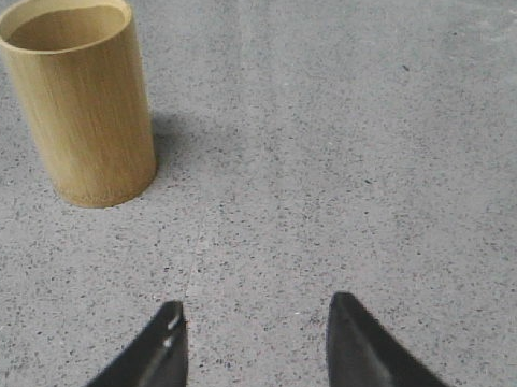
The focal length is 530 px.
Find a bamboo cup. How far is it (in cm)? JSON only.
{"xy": [98, 169], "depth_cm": 35.7}
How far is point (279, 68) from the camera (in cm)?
52.2
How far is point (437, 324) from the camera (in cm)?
32.3
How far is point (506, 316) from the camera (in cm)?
32.7
